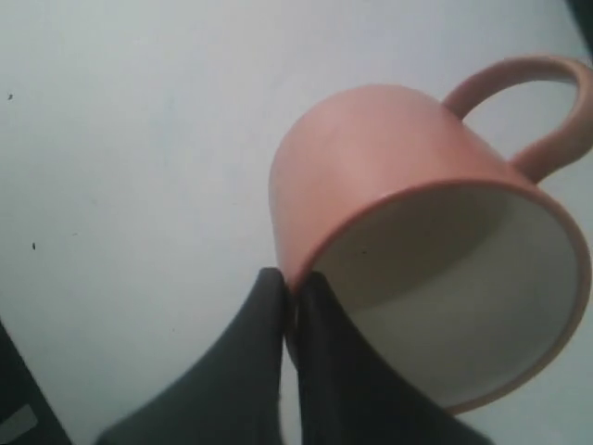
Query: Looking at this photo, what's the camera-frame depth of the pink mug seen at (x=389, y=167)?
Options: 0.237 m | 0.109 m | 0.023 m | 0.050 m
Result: 0.109 m
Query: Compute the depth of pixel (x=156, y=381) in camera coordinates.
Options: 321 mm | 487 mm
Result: 321 mm
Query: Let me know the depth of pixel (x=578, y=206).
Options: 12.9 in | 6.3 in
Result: 12.9 in
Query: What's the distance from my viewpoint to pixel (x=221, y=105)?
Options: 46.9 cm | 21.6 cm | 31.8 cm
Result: 31.8 cm
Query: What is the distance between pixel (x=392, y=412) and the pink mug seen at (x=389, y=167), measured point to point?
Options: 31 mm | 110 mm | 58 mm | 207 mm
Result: 58 mm
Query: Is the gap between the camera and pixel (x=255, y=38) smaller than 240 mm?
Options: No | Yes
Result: No
